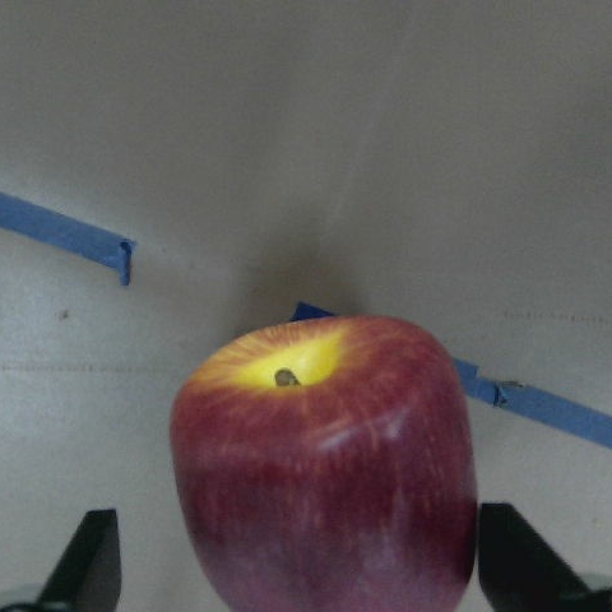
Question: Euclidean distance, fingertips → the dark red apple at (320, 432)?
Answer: roughly 2.1in

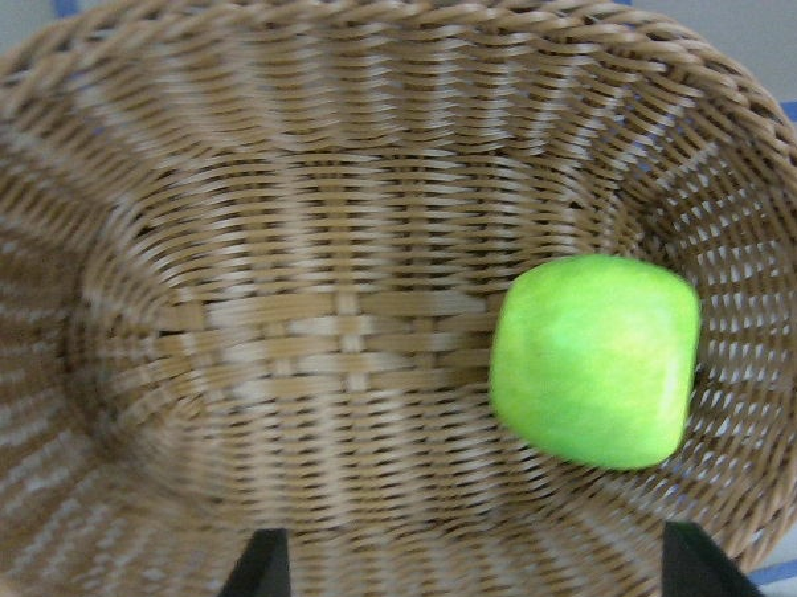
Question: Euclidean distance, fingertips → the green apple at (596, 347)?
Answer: roughly 3.3in

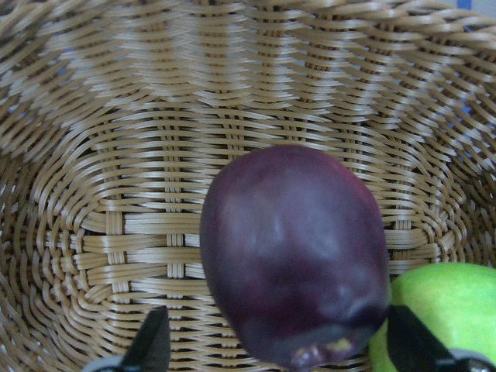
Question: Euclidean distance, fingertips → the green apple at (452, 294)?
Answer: roughly 2.8in

